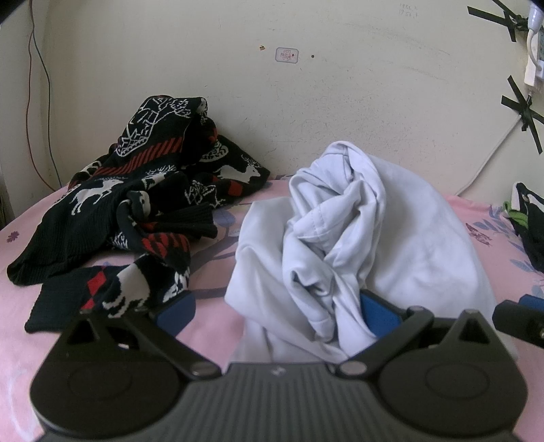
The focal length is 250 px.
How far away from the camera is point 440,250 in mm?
165

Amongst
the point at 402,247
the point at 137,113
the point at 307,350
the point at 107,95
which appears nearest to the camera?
the point at 307,350

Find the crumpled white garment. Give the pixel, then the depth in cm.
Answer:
[357, 245], 14.6 cm

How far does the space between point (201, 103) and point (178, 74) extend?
0.339 ft

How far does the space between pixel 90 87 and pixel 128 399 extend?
1.843 ft

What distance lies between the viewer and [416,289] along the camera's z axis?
0.154 meters

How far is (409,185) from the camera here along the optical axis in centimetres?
19.7

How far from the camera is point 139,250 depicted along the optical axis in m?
0.178

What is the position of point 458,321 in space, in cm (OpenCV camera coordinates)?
(6.9, 3.4, 7.5)

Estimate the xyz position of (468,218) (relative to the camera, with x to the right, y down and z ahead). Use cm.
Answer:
(35.7, -2.9, 37.5)

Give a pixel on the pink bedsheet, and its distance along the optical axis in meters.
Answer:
[211,326], 0.163 meters

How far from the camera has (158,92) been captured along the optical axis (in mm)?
354

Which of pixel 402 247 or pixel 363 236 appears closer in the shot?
pixel 363 236

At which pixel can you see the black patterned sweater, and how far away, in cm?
(119, 204), 19.9 cm

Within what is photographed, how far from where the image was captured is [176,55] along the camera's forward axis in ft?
1.049

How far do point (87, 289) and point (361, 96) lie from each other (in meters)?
0.432

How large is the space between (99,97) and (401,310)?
0.566 m

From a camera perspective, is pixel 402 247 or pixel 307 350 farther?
pixel 402 247

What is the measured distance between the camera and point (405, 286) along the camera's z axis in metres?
0.159

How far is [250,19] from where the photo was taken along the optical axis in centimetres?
28.6
